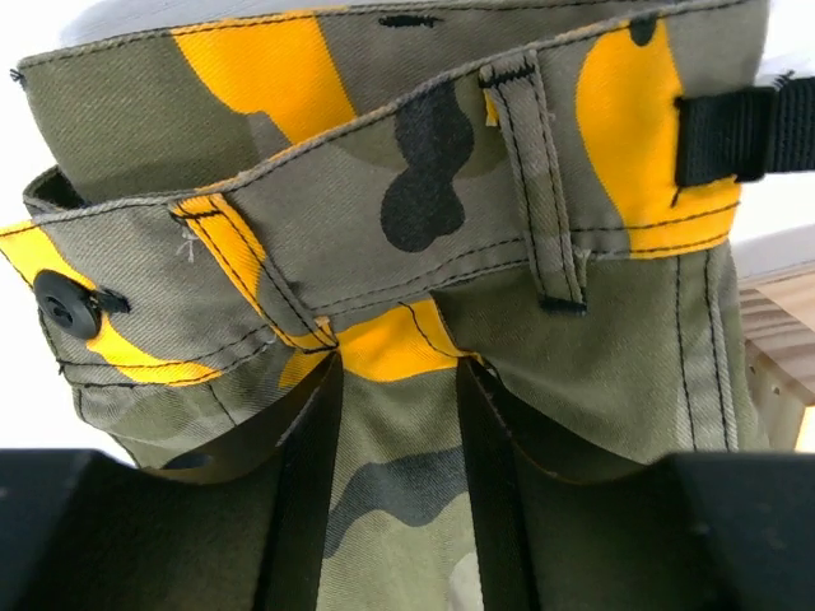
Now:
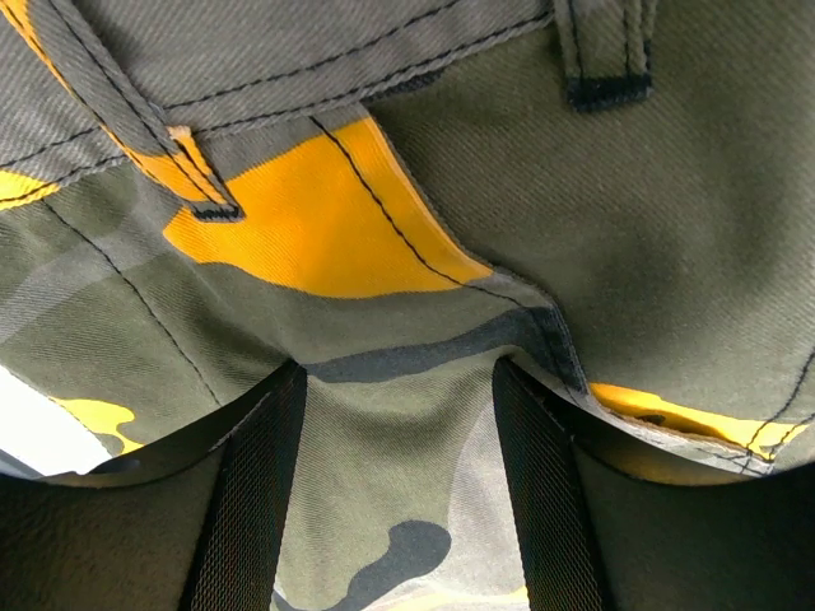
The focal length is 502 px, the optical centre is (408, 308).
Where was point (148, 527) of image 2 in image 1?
on the gripper
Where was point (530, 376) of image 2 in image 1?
on the gripper
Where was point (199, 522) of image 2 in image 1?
on the gripper
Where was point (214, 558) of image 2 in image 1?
on the gripper
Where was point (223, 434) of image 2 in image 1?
on the gripper
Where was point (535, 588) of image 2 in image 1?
on the gripper
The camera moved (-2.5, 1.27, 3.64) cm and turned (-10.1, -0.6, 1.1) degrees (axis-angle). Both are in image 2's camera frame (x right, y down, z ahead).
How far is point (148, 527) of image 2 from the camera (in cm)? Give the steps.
Match in image 1: it moves with the camera, so can't triangulate
Estimated depth ≈ 5.8 cm
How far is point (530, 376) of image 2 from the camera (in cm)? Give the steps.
Match in image 1: it moves with the camera, so can't triangulate
Estimated depth ≈ 12.2 cm
